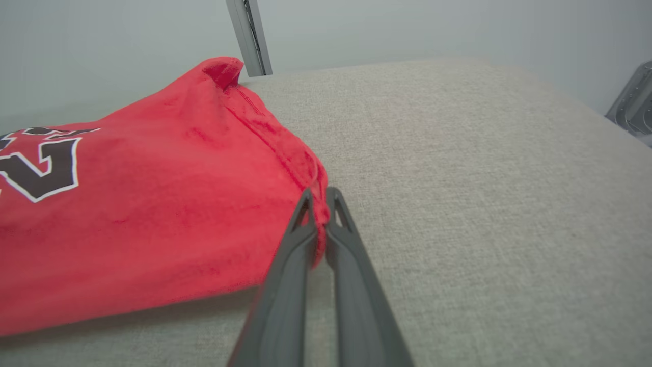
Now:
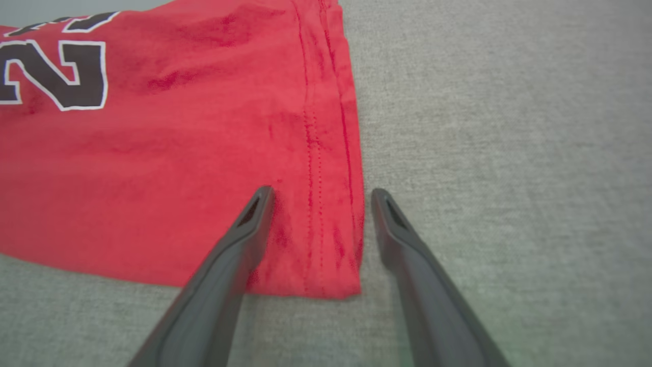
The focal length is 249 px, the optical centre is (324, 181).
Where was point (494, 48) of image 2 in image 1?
[366, 174]
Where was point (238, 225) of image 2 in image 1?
on the gripper
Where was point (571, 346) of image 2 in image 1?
out of view
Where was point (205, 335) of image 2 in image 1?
on the gripper
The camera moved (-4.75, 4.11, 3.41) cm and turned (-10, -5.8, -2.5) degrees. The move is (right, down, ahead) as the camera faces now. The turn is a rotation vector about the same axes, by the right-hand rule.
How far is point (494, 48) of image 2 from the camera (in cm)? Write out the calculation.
Match in image 1: (366, 174)
Lens distortion: small
Corrected for the turn = (366, 174) rotated by (10, 5.8, 2.5) degrees = (395, 132)
Shift in x = 395 - 494 = -99 px
Pixels from centre = 395 - 324 = 71 px
Depth = (focal length * move right - pixels from centre * move ahead) / shift = (249 * (-4.75) - 71 * 3.41) / (-99) = (-1182.75 - 242.11) / (-99) = -1424.86 / (-99) = 14.4 cm
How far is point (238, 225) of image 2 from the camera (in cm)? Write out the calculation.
Match in image 1: it moves with the camera, so can't triangulate
Estimated depth ~ 8.5 cm
